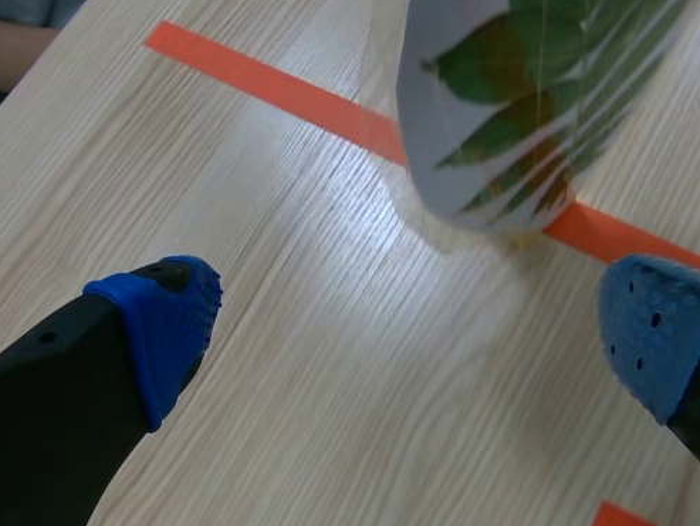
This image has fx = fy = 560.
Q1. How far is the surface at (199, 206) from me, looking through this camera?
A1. approx. 11.2 in

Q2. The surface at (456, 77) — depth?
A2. approx. 4.2 in

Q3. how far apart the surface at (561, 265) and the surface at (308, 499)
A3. approx. 5.6 in

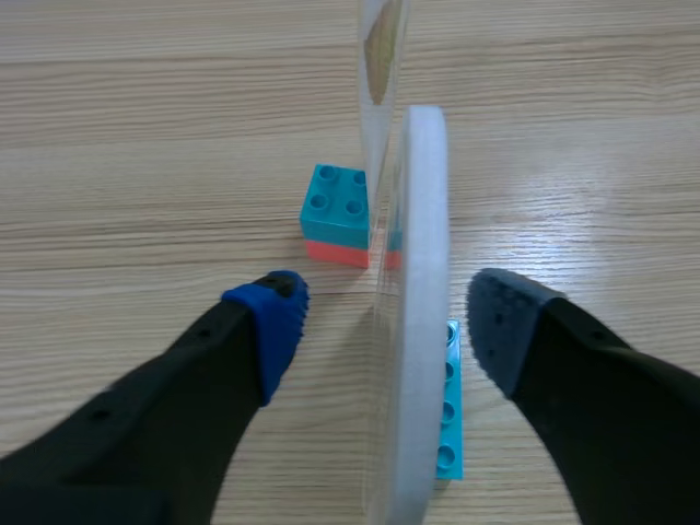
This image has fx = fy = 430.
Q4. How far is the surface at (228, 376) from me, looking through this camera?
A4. approx. 3.8 in

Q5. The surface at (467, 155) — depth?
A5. approx. 10.0 in

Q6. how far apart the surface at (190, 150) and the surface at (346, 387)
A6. approx. 6.8 in

